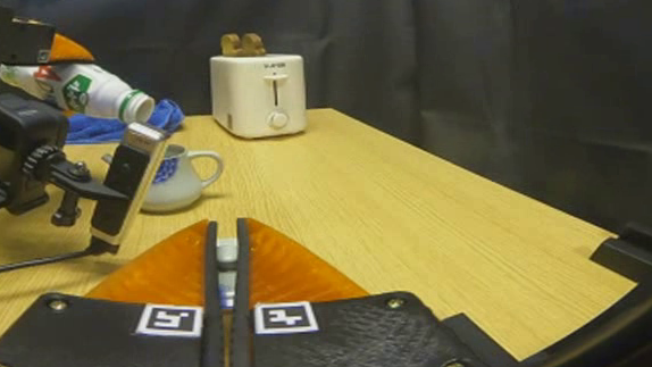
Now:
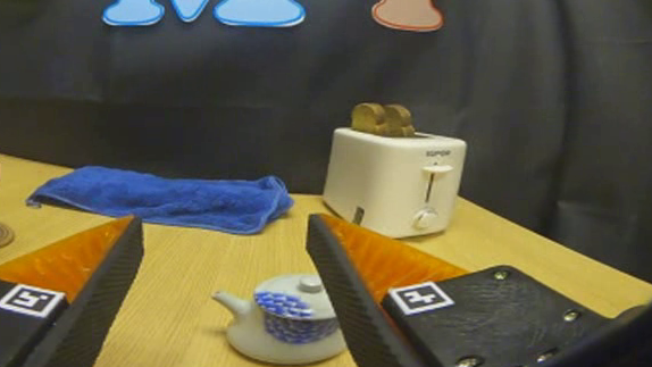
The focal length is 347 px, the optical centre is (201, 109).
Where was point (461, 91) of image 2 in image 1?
[326, 18]
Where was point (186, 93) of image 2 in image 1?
[88, 44]
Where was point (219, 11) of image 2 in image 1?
out of view
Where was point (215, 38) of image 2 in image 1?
out of view
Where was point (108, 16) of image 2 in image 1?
out of view
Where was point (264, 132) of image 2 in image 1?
[152, 67]
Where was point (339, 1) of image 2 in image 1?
out of view
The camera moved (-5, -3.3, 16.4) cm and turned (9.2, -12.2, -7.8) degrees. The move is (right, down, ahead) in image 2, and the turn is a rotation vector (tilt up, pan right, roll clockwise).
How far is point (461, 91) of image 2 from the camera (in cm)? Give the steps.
Match in image 1: (326, 18)
Lens distortion: too large to triangulate
Depth by eye ≈ 53.4 cm
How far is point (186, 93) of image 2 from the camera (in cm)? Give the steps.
Match in image 1: (88, 44)
Lens distortion: too large to triangulate
Depth by eye ≈ 63.3 cm
